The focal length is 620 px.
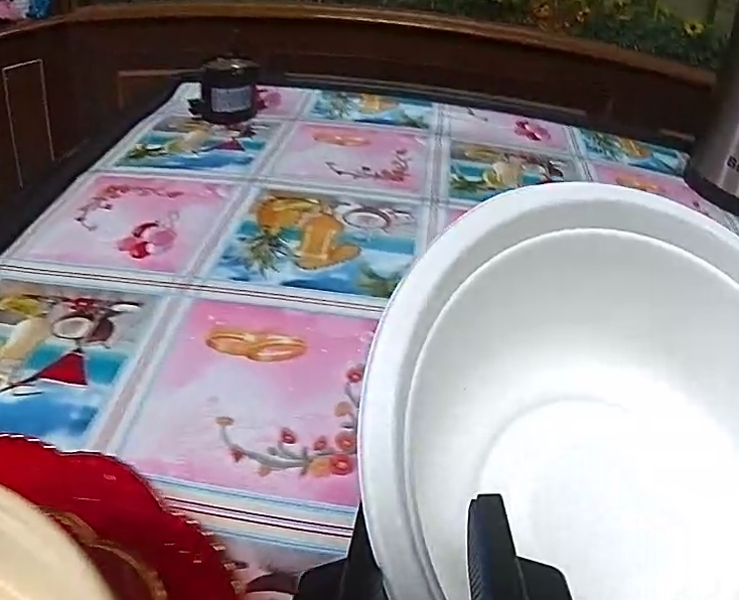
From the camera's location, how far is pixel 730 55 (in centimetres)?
51.2

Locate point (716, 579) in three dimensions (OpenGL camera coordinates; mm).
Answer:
(98, -79, -143)

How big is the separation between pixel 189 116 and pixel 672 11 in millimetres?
1196

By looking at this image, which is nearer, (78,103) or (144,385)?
(144,385)

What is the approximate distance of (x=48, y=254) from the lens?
0.392 m

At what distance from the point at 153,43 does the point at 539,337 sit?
54.95 inches

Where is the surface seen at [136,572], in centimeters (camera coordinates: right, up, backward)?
(-8.1, -9.0, -18.6)

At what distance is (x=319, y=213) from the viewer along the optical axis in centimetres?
45.6

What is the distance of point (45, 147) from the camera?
1409 mm

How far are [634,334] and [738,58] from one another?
1.651 feet

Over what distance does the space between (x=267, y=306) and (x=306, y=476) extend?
12.5 centimetres

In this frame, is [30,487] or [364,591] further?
[30,487]

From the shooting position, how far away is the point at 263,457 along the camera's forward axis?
27.2 cm

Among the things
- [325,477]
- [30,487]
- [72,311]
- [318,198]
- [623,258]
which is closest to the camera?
[623,258]

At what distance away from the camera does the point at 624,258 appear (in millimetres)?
161

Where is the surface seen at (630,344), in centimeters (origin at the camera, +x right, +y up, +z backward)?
(7.5, -1.2, -16.8)

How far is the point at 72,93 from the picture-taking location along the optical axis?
1.367 metres

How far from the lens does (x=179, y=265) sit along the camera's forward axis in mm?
389

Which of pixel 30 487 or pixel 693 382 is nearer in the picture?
pixel 693 382

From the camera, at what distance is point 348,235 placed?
0.434 m

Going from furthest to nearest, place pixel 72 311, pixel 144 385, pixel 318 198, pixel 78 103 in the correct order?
pixel 78 103 → pixel 318 198 → pixel 72 311 → pixel 144 385

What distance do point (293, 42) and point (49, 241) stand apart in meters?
1.012

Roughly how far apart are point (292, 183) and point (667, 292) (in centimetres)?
37.0
